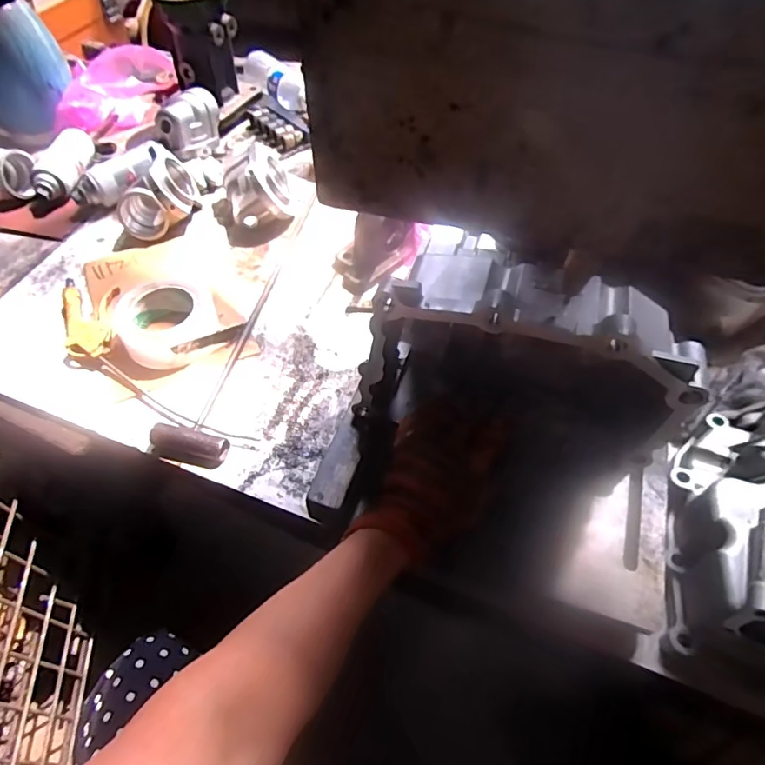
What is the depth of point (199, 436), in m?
0.647
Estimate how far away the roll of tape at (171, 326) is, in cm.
67.0
